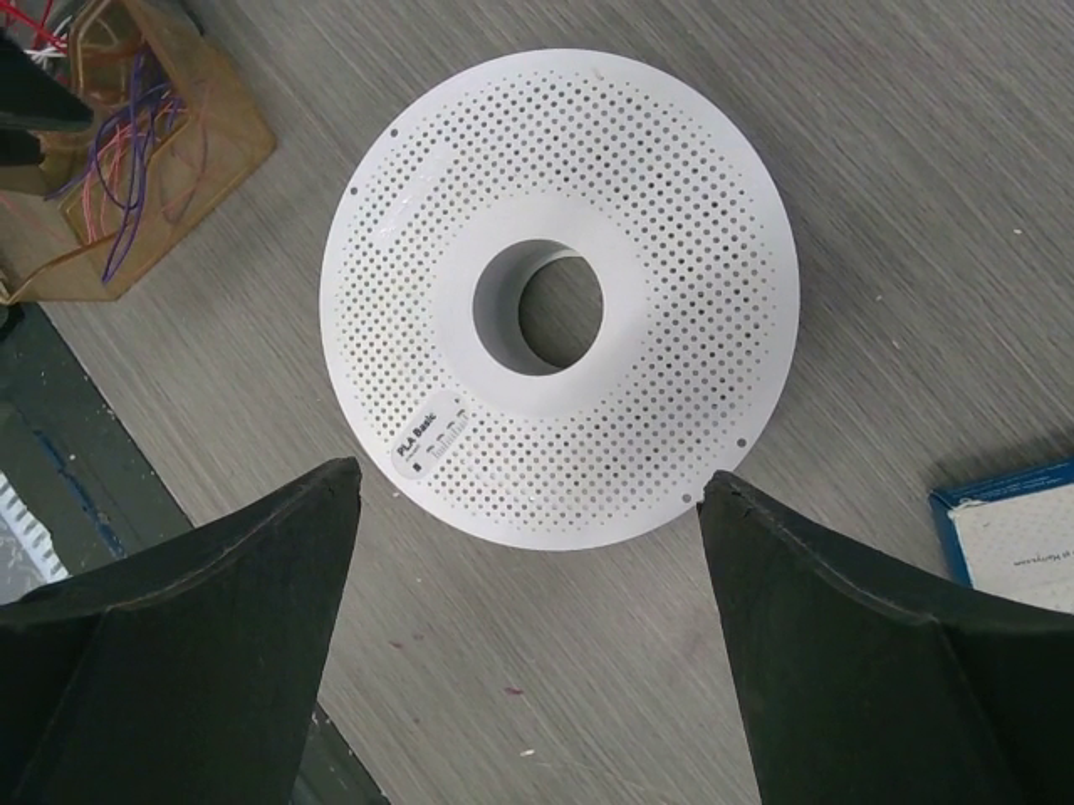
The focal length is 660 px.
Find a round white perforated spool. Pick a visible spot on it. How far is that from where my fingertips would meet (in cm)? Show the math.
Where the fingertips would meet: at (527, 481), depth ≈ 14.9 cm
Round white perforated spool: at (672, 336), depth ≈ 25.0 cm
Ahead = object depth − fingertip depth = 25.0 − 14.9 = 10.1 cm
Right of the fingertips ≈ 5.3 cm
Down from the fingertips ≈ -4.3 cm
Total distance = √(ahead² + right² + down²) = √(10.1² + 5.3² + (-4.3)²) = 12.2 cm
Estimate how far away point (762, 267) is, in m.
0.24
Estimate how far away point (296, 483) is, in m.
0.13
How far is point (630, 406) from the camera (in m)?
0.26
